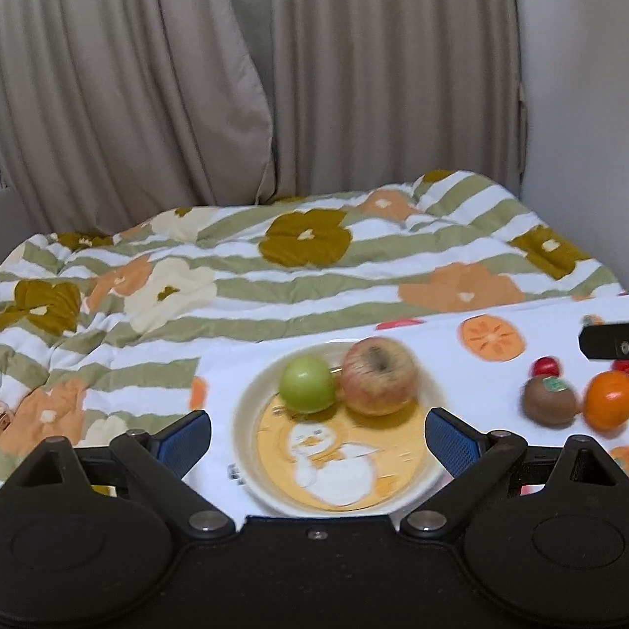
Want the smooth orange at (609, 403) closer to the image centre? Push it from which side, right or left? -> Right.
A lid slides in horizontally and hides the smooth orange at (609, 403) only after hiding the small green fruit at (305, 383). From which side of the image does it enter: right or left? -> Left.
